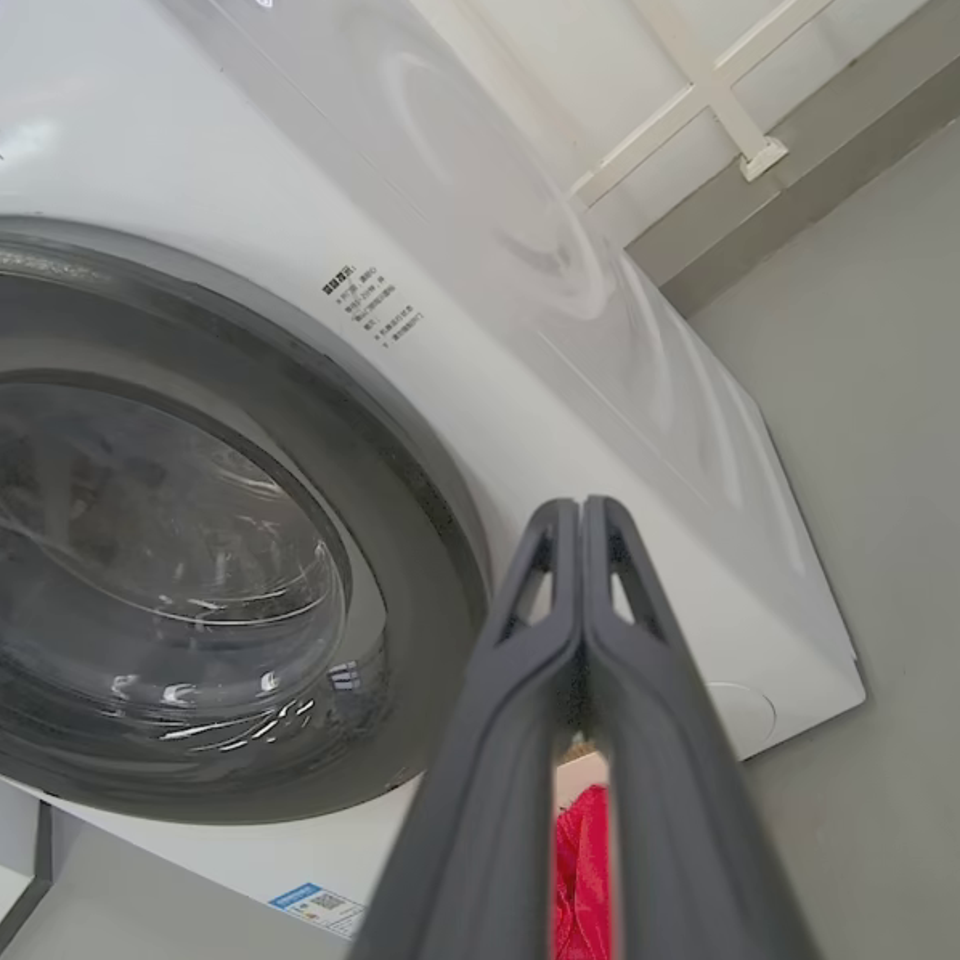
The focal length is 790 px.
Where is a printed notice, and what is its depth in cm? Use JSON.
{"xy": [368, 296], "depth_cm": 40.4}
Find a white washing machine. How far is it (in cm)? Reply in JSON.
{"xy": [97, 336], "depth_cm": 37.8}
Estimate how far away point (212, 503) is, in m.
0.536
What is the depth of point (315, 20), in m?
0.476
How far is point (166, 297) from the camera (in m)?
0.356
